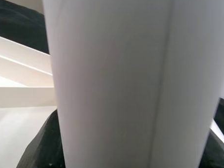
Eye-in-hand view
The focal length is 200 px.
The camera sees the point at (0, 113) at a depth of 8.7 inches.
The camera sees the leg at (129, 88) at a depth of 2.0 inches.
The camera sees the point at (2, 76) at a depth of 11.4 inches.
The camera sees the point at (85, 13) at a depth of 1.8 inches.
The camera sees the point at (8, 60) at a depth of 11.3 inches.
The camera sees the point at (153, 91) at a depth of 2.0 inches.
